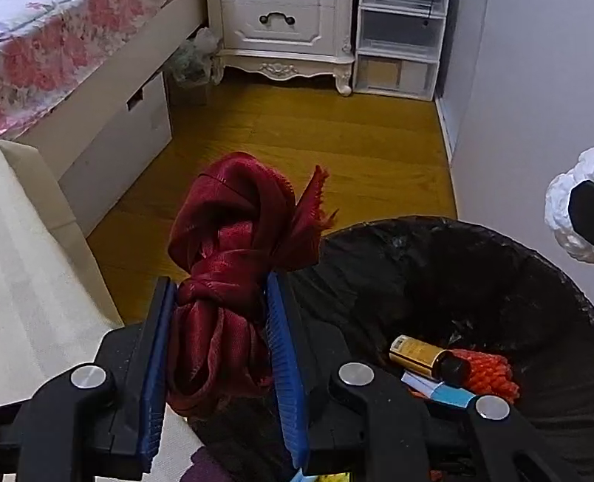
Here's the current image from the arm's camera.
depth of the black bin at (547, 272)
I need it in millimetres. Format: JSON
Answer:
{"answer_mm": 293}
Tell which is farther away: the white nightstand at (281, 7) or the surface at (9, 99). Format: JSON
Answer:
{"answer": "white nightstand at (281, 7)"}
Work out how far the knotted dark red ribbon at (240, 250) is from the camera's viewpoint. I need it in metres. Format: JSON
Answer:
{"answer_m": 0.118}
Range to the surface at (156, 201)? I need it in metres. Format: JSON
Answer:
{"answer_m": 1.173}
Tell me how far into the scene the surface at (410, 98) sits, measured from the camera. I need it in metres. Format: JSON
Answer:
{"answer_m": 1.616}
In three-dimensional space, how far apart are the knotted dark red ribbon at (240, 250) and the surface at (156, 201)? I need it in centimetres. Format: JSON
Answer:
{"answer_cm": 111.9}
